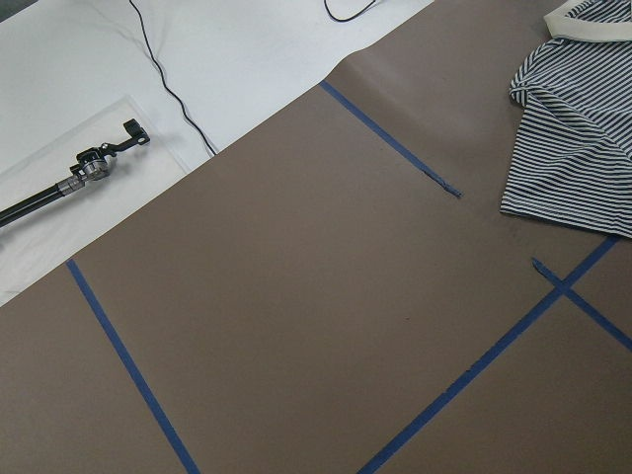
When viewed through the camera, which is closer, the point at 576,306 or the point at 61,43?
the point at 576,306

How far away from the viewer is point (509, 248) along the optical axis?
504 mm

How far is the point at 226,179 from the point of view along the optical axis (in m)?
0.586

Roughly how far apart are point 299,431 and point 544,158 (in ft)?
1.366

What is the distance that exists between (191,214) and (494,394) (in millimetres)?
394

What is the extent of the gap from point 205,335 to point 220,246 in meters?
0.107

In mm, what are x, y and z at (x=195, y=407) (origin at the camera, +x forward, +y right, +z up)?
(470, -124, -172)

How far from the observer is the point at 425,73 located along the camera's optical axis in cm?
62.2

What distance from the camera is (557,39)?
614 millimetres

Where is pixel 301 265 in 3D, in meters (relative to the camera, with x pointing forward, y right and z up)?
(0.524, -0.017, -0.029)

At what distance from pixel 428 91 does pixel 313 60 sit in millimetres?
269

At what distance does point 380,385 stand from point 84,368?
320mm

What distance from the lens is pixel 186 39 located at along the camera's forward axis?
855mm

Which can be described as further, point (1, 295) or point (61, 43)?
point (61, 43)

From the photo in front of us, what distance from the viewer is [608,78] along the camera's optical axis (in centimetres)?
58.3

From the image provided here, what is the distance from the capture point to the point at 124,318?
1.708ft

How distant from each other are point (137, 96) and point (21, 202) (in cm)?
26.2

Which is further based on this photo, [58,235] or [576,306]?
[58,235]

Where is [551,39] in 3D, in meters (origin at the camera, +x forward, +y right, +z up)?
(0.617, 0.317, 0.269)

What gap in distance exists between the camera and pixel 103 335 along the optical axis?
51.5 centimetres

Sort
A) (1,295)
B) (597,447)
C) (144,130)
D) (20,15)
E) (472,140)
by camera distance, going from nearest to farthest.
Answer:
(597,447) → (472,140) → (1,295) → (144,130) → (20,15)

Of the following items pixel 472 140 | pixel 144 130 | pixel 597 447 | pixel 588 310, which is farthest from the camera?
pixel 144 130

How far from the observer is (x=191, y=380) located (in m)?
0.482
